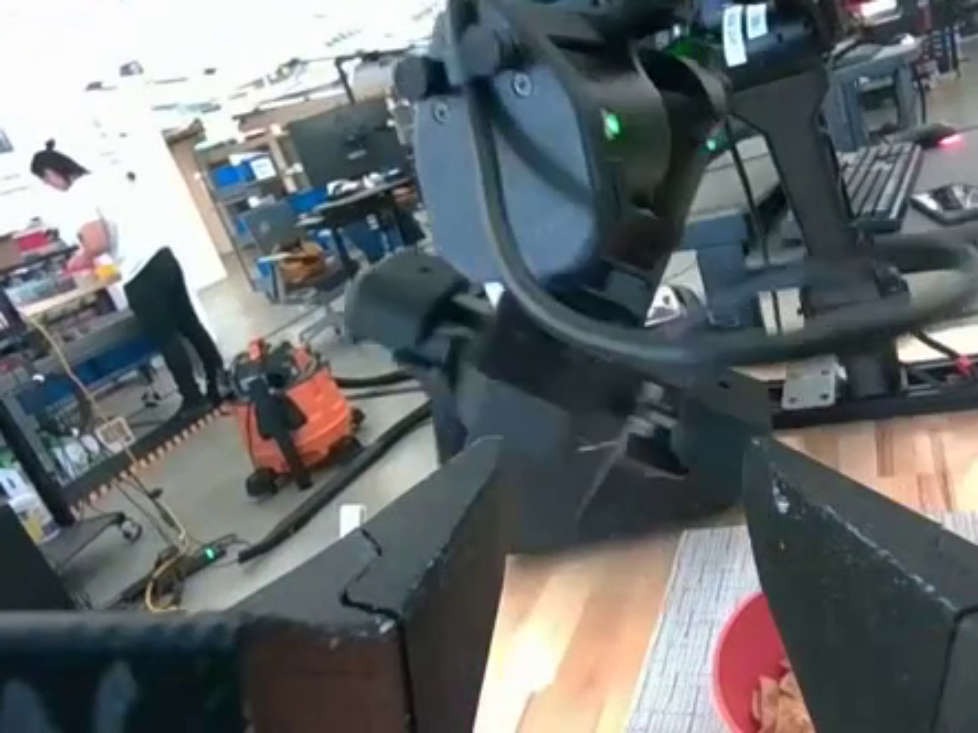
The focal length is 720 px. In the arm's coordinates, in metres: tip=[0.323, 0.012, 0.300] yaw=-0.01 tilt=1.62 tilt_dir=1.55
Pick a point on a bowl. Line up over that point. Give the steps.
Bowl: pixel (749, 654)
Spot straight below the gripper: below the image
Error right in the image ≈ 0.027 m
Error up in the image ≈ 0.230 m
Image right, in the arm's axes = (cos(yaw), sin(yaw)) = (cos(-0.01), sin(-0.01)) = (1.000, -0.010)
Image up, in the arm's axes = (-sin(yaw), cos(yaw)) = (0.010, 1.000)
Move = error right · image right + error up · image up = 0.027 · (1.000, -0.010) + 0.230 · (0.010, 1.000) = (0.029, 0.230) m
Goal = tip + move = (0.323, 0.012) + (0.029, 0.230) = (0.352, 0.242) m
Distance to move = √(0.029² + 0.230²) = 0.232 m
Lined up before the move (within 0.02 m)? 0.232 ≥ 0.02, so no
